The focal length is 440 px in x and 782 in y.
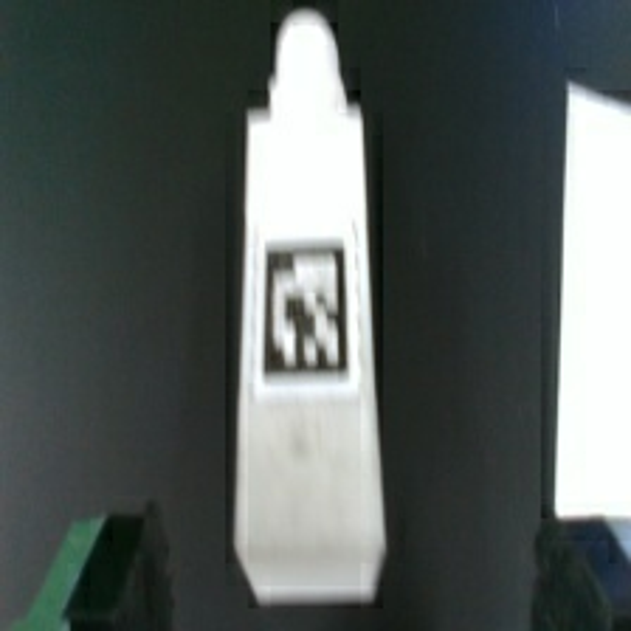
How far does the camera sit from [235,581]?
4.71 inches

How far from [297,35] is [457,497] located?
3.46 inches

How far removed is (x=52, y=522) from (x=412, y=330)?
10.9cm

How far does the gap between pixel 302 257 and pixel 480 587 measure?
68 mm

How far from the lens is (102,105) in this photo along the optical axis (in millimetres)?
165

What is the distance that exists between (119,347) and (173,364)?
18 mm

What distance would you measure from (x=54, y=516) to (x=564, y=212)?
0.166 meters

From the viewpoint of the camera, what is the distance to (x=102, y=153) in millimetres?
160

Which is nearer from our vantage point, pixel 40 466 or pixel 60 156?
pixel 40 466

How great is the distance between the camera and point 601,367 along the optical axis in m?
0.134

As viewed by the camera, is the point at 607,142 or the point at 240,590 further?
the point at 607,142

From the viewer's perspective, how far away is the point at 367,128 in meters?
0.160

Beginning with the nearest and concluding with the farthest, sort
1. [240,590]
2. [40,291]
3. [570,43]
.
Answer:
[240,590] < [40,291] < [570,43]

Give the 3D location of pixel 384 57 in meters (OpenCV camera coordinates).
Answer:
(0.024, -0.054, 0.169)

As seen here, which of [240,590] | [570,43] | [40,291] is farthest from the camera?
[570,43]

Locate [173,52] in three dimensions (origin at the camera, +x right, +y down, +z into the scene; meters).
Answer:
(-0.056, -0.056, 0.171)

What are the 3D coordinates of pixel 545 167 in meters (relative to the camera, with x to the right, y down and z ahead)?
(0.077, -0.028, 0.154)

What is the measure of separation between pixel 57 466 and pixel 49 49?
9.8cm

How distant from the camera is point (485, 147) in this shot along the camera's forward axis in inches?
6.17

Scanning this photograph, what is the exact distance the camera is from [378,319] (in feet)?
0.458

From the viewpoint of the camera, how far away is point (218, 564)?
0.397 feet

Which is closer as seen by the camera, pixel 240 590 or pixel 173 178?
pixel 240 590

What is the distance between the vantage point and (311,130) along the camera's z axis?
12.0 centimetres
